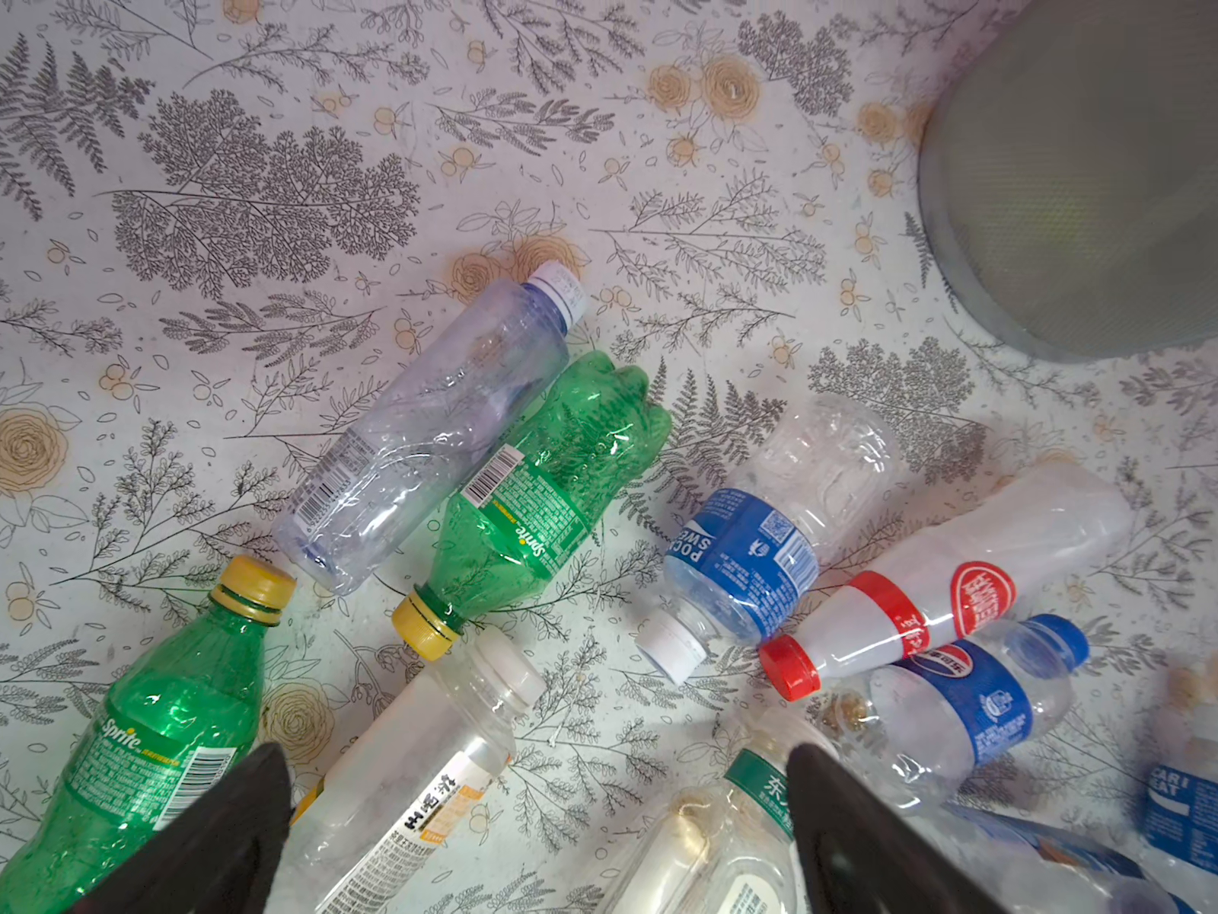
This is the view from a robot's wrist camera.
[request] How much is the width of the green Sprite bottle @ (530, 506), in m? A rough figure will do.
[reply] 0.06 m
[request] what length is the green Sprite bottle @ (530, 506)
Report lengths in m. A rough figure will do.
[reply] 0.16 m
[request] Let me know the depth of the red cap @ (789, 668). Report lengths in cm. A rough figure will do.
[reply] 28 cm
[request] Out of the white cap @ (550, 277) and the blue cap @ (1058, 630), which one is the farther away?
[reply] The blue cap
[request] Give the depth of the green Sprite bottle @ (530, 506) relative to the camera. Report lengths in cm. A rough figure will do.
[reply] 23 cm
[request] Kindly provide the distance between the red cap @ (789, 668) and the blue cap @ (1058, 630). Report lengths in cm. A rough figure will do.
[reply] 17 cm
